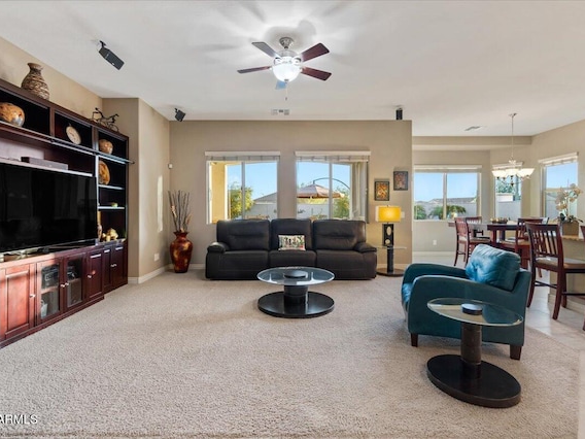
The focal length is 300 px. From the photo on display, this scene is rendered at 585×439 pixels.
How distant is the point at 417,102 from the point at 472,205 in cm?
425

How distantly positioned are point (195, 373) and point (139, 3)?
9.91 feet

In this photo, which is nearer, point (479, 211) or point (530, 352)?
point (530, 352)

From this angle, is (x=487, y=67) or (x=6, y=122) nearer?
(x=6, y=122)

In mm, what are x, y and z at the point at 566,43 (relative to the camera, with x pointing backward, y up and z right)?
(-3106, 1814, 2839)

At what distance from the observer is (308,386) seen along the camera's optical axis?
6.73ft

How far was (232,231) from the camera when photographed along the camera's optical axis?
220 inches

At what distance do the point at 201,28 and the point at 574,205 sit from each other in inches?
292

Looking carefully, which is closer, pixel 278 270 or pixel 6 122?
pixel 6 122

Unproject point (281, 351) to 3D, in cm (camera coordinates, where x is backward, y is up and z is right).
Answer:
(-255, -112, -9)

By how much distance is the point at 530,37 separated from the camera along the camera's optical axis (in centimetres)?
300

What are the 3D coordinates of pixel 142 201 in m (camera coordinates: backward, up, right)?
(-4.91, 0.29, -2.45)

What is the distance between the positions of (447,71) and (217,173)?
4330 mm

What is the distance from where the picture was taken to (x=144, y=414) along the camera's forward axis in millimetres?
1767

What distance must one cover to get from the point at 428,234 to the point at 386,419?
6765mm

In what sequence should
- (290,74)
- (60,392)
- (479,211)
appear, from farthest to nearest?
(479,211), (290,74), (60,392)

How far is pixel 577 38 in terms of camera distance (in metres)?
3.01

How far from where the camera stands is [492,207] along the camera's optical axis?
778 centimetres

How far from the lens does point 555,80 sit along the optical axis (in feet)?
13.3

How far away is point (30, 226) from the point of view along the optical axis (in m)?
3.02

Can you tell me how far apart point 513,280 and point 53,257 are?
4.38 metres

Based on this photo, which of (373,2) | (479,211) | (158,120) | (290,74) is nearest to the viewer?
(373,2)

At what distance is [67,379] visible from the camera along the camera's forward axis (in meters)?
2.13
